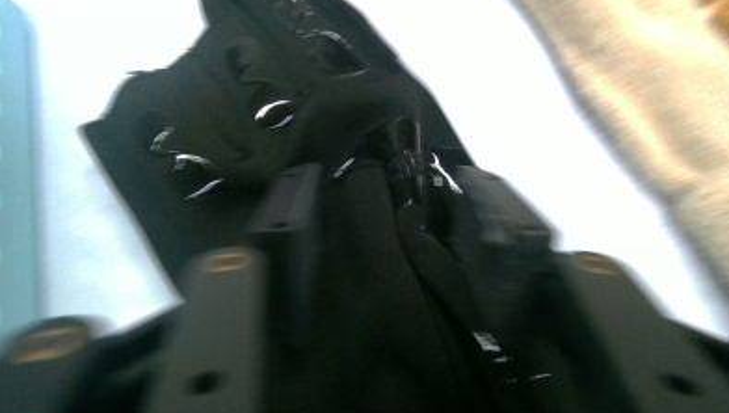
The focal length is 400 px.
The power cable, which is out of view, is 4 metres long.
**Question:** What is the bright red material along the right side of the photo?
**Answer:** The material on the right side is tan, not bright red.

**Question:** At what distance from the camera does the point at (657, 108) appear in inches? Return JSON.
**Answer:** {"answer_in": 5.0}

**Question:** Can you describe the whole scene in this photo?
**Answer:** A dark gripper reaches in from the bottom of a blurry view, over a crumpled black item with shiny highlights. The item lies on a pale surface, with a tan, soft-looking material on the right and a blue-green edge on the left.

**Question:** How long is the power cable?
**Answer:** 4 metres

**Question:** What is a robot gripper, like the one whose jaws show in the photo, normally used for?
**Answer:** It is used to grasp, hold and move objects.

